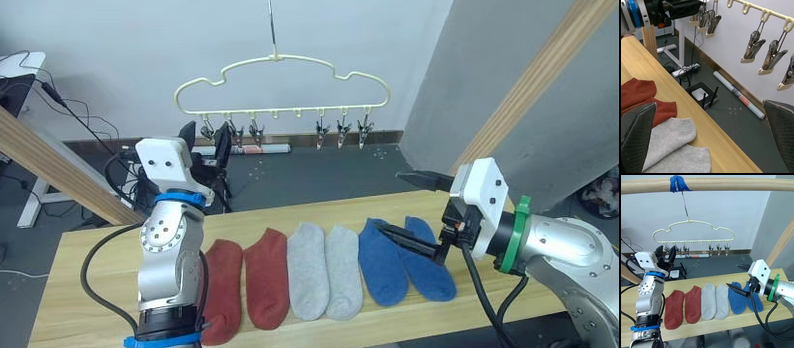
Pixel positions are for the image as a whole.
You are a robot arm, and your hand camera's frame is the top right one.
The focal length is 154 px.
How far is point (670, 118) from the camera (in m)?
0.36
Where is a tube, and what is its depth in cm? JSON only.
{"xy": [738, 96], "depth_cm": 126.7}
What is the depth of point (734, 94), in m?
1.30
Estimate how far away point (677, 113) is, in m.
0.39
